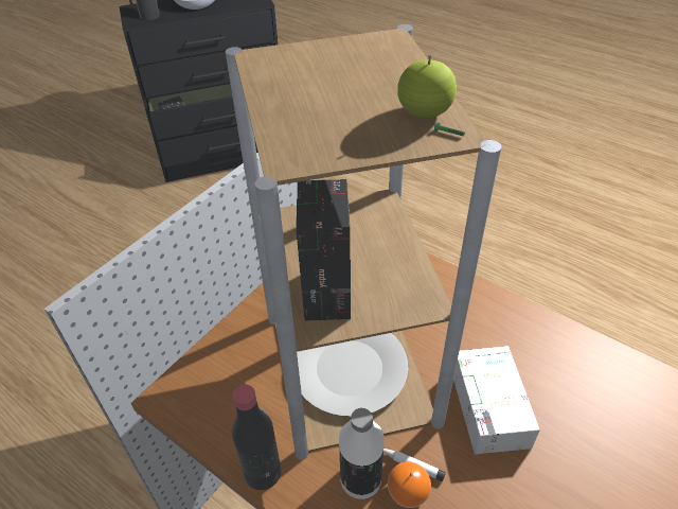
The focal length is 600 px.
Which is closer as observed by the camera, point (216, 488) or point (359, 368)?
point (359, 368)

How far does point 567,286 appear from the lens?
230.4cm

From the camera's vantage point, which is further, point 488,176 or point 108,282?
point 108,282

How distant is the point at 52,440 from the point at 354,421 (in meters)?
1.462

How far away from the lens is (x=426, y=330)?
1.160m

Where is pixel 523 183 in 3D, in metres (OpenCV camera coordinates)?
(0.836, -0.319, 2.745)

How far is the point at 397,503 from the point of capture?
2.959ft

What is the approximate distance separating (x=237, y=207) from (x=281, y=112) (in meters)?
0.625

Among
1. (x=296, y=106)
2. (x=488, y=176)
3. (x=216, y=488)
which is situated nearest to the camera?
(x=488, y=176)

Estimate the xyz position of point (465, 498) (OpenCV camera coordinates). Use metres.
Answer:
(0.195, 0.376, 0.930)

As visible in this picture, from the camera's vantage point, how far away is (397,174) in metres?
0.983

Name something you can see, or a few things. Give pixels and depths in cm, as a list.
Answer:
- box (494, 401): 98.0 cm
- bottle (254, 440): 84.1 cm
- marker (405, 458): 96.1 cm

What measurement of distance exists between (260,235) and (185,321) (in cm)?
39.5

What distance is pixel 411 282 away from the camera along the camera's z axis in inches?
34.09

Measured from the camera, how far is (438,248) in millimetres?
2462

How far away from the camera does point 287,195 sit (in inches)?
55.95

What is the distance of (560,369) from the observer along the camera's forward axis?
1.093m

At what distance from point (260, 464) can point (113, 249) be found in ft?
6.032
